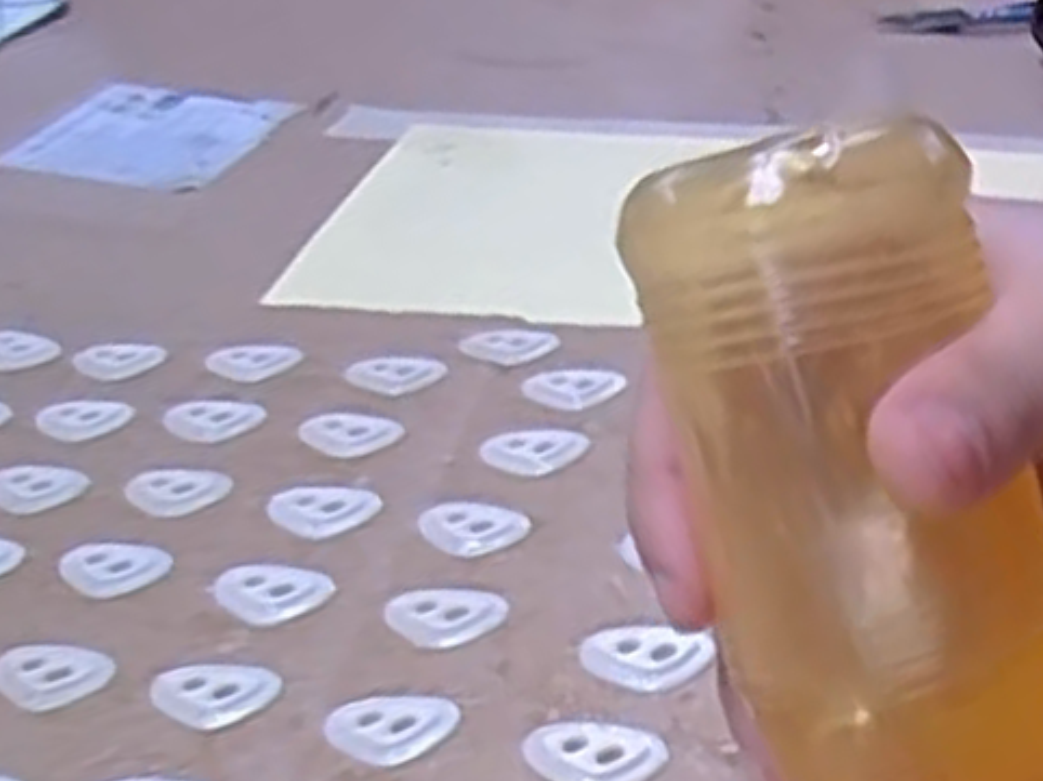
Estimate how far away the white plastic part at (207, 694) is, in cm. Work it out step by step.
Endpoints: (149, 693), (280, 692)
True span: about 2.6 cm
Span in pixels = sqrt((280 - 149)^2 + (693 - 692)^2) = 131 px
Focal length: about 1530 px
Distance = focal length * true span / span in pixels = 1530 * 2.6 / 131 = 30.4 cm
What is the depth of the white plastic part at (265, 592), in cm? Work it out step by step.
Endpoints: (211, 590), (335, 590)
True span: about 2.7 cm
Span in pixels = 335 - 211 = 124 px
Distance = focal length * true span / span in pixels = 1530 * 2.7 / 124 = 33.3 cm
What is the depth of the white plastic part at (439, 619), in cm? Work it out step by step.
Endpoints: (384, 616), (507, 616)
True span: about 2.6 cm
Span in pixels = 507 - 384 = 123 px
Distance = focal length * true span / span in pixels = 1530 * 2.6 / 123 = 32.3 cm
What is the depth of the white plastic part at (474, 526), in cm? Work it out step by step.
Endpoints: (417, 526), (531, 526)
True span: about 2.5 cm
Span in pixels = 531 - 417 = 114 px
Distance = focal length * true span / span in pixels = 1530 * 2.5 / 114 = 33.6 cm
